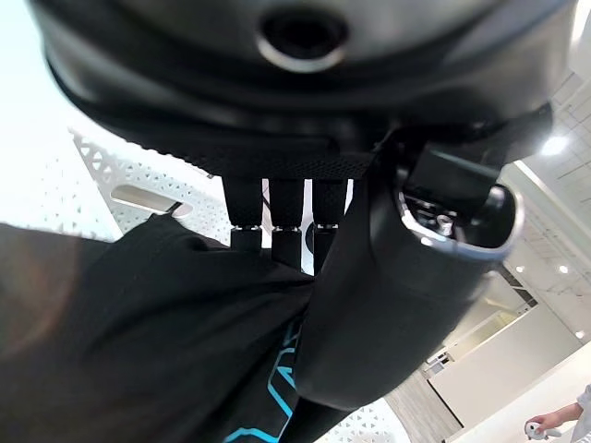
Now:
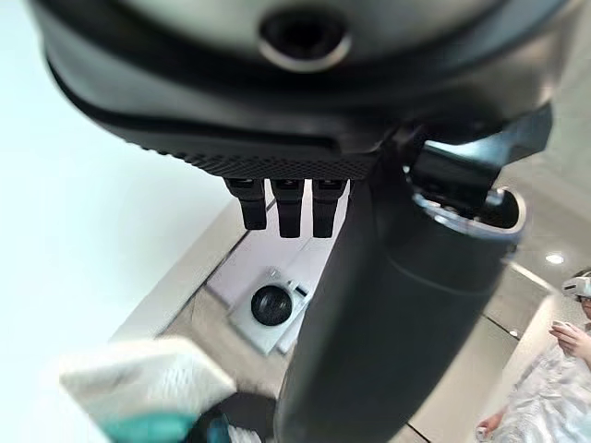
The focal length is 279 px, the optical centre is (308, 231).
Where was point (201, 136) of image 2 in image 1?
on the gripper
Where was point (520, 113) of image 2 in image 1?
on the gripper
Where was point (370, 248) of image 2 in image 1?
on the gripper
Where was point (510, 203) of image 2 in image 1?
on the gripper
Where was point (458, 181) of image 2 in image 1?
on the gripper
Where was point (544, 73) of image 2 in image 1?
on the gripper
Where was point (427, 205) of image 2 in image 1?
moved
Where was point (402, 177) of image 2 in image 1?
on the gripper
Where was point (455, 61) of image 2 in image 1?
on the gripper
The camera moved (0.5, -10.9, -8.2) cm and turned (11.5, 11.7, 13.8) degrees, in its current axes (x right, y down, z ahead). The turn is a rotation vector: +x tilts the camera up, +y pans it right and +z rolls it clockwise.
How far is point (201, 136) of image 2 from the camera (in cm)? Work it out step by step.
Same point in image 1: it moves with the camera, so can't triangulate
Estimated depth: about 5.8 cm
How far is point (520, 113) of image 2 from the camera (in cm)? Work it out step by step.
Same point in image 1: it moves with the camera, so can't triangulate
Estimated depth: about 5.6 cm
